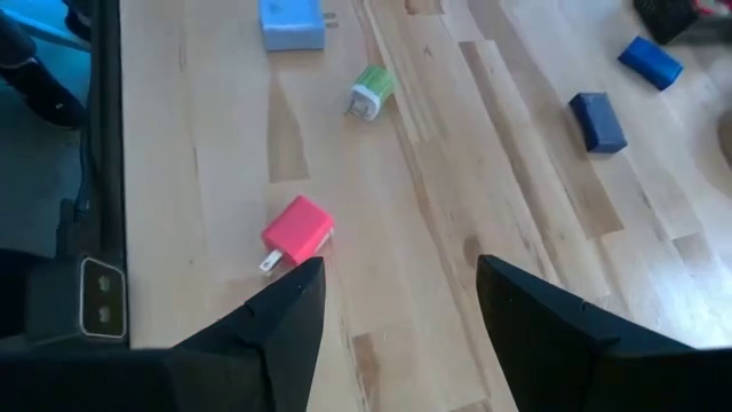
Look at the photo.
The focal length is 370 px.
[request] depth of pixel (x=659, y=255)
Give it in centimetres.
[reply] It's about 33 cm away.
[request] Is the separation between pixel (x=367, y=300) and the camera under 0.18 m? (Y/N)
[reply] N.
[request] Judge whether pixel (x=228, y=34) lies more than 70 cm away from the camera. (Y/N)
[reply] N.
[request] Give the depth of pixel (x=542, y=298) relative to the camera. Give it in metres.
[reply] I'd estimate 0.08 m.
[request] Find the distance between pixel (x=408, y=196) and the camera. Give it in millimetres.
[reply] 309 mm.
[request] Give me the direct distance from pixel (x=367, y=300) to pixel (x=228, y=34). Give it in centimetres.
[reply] My estimate is 27 cm.
